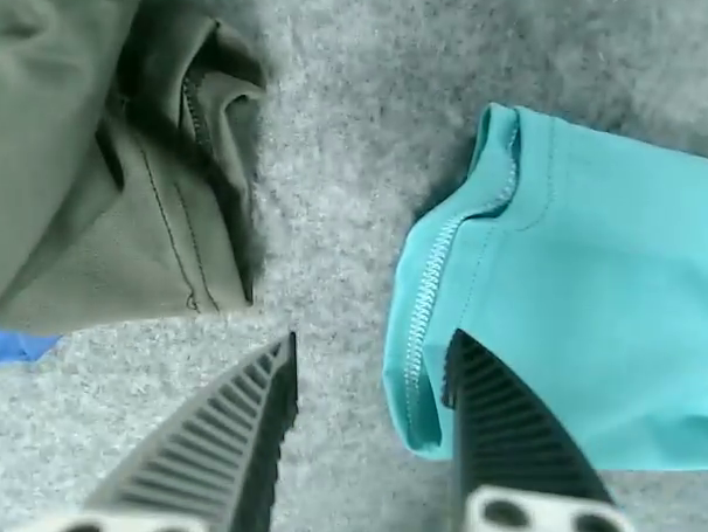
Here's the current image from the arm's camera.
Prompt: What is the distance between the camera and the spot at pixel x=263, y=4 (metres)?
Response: I'd estimate 0.158 m.

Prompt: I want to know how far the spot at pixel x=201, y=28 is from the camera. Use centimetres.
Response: 15.1 cm.

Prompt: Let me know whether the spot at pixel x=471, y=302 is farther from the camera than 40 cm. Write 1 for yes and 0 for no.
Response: 0

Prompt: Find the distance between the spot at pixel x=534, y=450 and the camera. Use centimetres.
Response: 9.1 cm, roughly.

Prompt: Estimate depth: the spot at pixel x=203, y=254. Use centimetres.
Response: Approximately 16.1 cm.

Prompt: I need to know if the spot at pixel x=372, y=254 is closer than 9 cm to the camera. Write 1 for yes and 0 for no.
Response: 0

